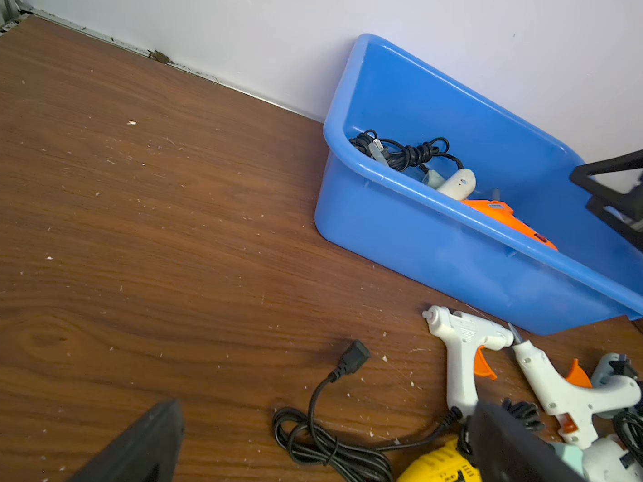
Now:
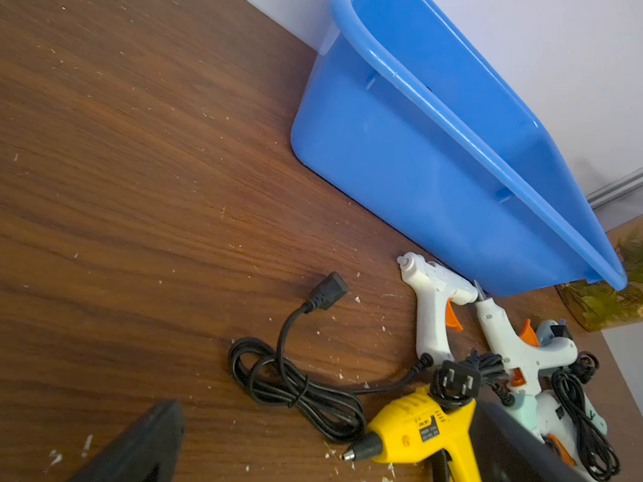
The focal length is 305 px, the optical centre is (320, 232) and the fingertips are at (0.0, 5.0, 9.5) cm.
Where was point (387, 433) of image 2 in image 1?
out of view
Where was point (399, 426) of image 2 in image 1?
[425, 481]
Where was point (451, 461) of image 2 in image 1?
out of view
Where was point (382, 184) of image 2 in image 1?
[397, 249]
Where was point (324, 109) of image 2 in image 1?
[336, 202]
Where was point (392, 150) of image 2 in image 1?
[399, 225]
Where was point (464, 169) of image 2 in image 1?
[469, 234]
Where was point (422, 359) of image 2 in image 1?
[451, 413]
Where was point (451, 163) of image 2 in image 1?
[453, 230]
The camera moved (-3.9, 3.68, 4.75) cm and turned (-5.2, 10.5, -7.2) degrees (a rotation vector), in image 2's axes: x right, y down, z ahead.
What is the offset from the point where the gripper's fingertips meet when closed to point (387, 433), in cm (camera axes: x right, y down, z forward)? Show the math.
Same point in image 1: out of view, so can't triangulate
Depth by eye ≈ 19.0 cm
Right of the camera ≈ 4.2 cm
Down from the camera ≈ 11.7 cm
Offset = (right, down, depth) - fingertips = (4.2, 11.7, 19.0) - (0.0, 5.0, 9.5) = (4.2, 6.7, 9.5) cm
Between the fingers? no
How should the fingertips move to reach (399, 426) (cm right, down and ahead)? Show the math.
Same point in image 1: (425, 481)
Lens distortion: small
With the camera's turn undone = (425, 481) rotated by (5.2, -10.5, 7.2) degrees = (334, 437)
Parallax in x = 334 - 399 = -65 px
Pixels from centre = 334 - 320 = 14 px
Depth = (focal length · move right - pixels from centre · move ahead) / parallax = (305 · (-3.9) - 14 · 4.75) / (-65) = (-1189.5 - 66.5) / (-65) = -1256 / (-65) = 19.3 cm
Right of the camera ≈ 5.1 cm
Down from the camera ≈ 11.4 cm
Offset = (right, down, depth) - fingertips = (5.1, 11.4, 19.3) - (0.0, 5.0, 9.5) = (5.1, 6.4, 9.8) cm
Between the fingers? no
